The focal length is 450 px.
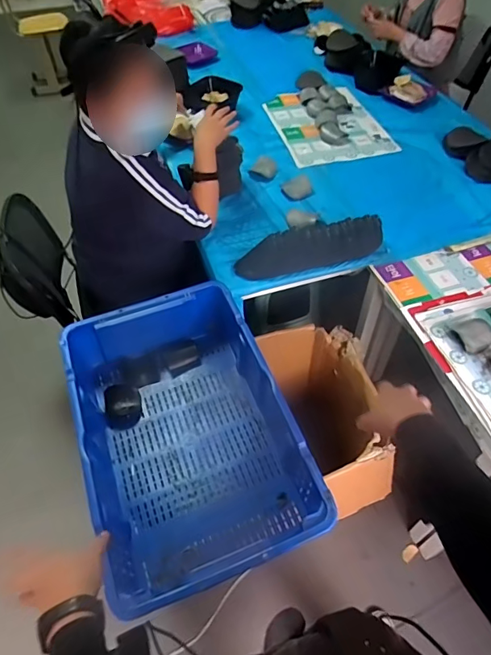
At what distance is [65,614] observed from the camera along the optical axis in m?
0.475

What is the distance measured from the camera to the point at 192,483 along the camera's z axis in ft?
3.402

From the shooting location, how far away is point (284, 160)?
164.8 centimetres

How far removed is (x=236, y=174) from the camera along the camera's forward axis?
1.523 m

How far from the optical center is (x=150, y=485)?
103.8 cm

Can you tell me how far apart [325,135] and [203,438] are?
1268mm

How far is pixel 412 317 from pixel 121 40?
0.949 metres

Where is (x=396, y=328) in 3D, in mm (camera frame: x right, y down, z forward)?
(517, 5, 1554)

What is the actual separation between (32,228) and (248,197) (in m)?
0.743

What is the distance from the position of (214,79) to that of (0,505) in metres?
1.934

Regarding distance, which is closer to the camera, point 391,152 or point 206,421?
point 206,421

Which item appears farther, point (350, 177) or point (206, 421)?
point (350, 177)

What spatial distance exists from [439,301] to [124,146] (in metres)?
0.910

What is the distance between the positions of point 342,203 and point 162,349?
2.572ft

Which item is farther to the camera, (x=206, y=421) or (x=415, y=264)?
(x=415, y=264)

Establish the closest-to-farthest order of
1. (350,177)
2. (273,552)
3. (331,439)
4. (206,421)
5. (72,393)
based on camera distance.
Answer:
(273,552)
(72,393)
(206,421)
(331,439)
(350,177)

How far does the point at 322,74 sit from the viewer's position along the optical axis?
219.9 centimetres

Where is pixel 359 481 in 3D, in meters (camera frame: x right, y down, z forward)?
(0.274, 0.371, 1.092)

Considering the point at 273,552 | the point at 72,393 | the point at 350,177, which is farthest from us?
the point at 350,177

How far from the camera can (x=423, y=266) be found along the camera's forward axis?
4.258 feet

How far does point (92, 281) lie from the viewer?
4.930 ft

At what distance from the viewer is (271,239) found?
120.8 cm

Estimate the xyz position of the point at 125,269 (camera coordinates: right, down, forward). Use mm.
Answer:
(-375, -183, 1424)
